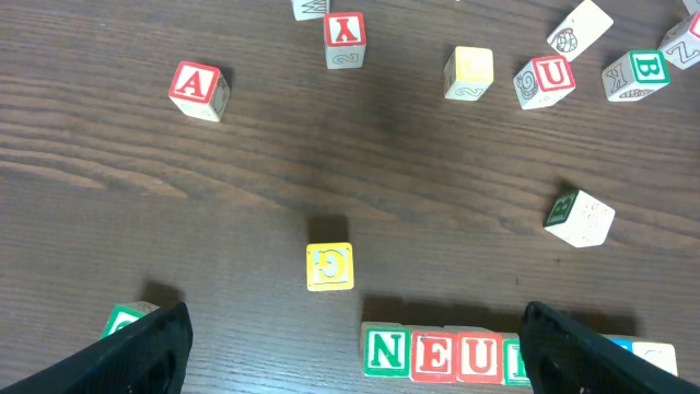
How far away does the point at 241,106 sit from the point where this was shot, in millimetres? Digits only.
286
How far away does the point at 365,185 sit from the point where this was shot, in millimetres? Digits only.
280
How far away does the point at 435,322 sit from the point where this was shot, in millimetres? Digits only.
261
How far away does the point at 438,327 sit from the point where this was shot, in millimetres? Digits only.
250
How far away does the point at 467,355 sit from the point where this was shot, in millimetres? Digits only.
229
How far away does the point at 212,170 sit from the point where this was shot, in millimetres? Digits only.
273
